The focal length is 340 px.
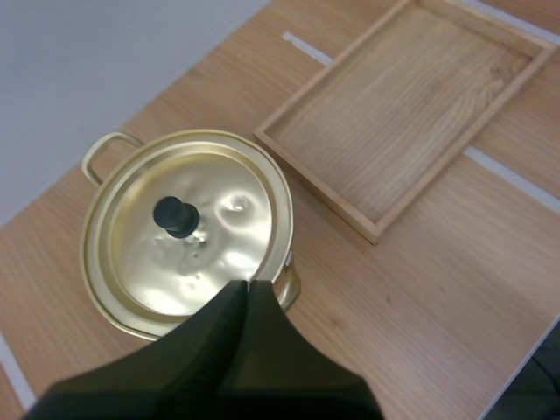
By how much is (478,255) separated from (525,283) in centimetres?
4.0

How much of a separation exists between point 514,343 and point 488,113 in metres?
0.197

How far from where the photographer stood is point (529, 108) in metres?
0.329

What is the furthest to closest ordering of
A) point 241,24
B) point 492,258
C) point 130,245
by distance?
point 241,24 → point 492,258 → point 130,245

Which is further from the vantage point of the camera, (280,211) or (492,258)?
(492,258)

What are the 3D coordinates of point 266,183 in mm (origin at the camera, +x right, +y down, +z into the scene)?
(-15, -20, 265)

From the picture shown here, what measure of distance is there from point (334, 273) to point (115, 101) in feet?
1.100

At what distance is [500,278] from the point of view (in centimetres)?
27.9

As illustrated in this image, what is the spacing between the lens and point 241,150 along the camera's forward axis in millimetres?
276

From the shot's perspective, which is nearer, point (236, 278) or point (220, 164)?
point (236, 278)

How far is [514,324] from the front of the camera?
26.6cm

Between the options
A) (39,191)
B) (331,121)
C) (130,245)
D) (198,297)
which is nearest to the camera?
(198,297)

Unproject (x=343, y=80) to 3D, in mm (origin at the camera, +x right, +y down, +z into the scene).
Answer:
(61, -139, 364)

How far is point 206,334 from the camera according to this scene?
0.075 meters

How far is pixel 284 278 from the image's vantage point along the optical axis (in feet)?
0.749

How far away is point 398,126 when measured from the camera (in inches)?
13.18

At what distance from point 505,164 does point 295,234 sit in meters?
0.205

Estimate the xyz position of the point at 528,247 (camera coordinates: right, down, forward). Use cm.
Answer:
(20.5, 3.2, 28.4)

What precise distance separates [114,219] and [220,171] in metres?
0.096

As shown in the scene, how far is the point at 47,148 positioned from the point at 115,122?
0.088 metres

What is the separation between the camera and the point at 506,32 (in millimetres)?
339

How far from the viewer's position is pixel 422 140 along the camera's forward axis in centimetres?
32.5
